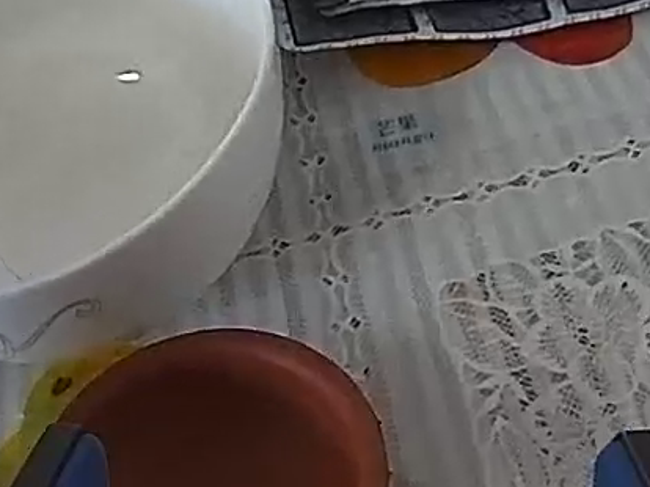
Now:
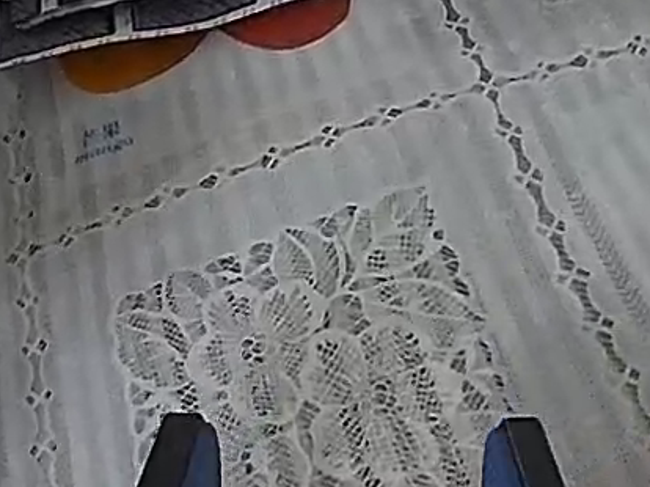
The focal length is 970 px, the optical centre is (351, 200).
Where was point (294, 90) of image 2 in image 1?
[589, 103]
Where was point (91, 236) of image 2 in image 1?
[401, 222]
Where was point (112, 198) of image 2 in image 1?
[419, 188]
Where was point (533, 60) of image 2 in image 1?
out of view
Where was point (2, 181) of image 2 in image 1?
[293, 162]
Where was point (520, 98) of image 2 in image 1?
out of view
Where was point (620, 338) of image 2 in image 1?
out of view
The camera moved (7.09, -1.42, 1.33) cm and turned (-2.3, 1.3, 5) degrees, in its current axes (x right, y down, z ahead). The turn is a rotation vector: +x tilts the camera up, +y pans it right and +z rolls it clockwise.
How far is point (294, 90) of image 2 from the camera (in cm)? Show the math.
Same point in image 1: (589, 103)
Lens distortion: small
Corrected for the turn = (589, 103) rotated by (2.3, -1.3, -5) degrees = (556, 45)
Parallax in x = 556 - 294 = 262 px
Pixels from centre = 556 - 351 = 205 px
Depth = (focal length * move right - pixels from centre * move ahead) / parallax = (970 * 7.09 - 205 * 1.33) / 262 = (6877.3 - 272.65) / 262 = 6604.65 / 262 = 25.2 cm
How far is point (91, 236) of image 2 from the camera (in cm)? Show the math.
Same point in image 1: (401, 222)
Lens distortion: too large to triangulate
Estimated depth ≈ 23.2 cm
